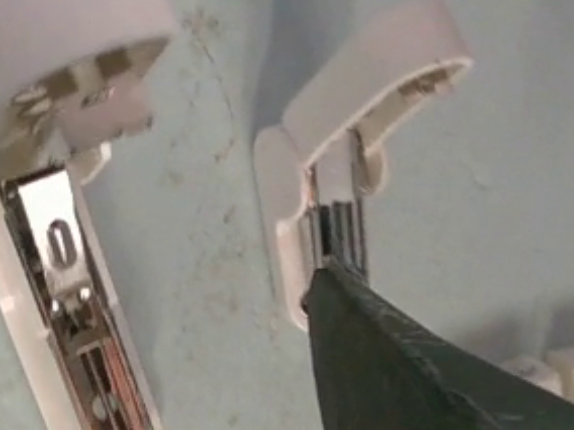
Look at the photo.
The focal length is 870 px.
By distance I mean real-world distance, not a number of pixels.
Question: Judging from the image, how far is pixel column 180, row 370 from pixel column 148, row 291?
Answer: About 2.7 centimeters.

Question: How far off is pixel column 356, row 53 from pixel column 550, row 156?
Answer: About 13.1 centimeters.

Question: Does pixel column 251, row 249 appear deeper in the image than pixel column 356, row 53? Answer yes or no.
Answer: Yes.

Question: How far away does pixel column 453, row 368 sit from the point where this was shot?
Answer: About 10.4 centimeters.

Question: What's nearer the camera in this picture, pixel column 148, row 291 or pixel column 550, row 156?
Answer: Pixel column 148, row 291.

